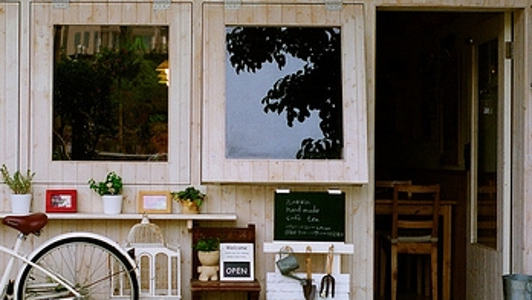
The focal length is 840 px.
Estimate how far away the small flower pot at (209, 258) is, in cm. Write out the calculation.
Edges: (197, 257), (219, 257)
Real size ≈ 14.2 cm
Size in the image = 219 - 197 = 22 px
Depth = focal length * real size / size in the image = 840 * 14.2 / 22 = 542.2 cm
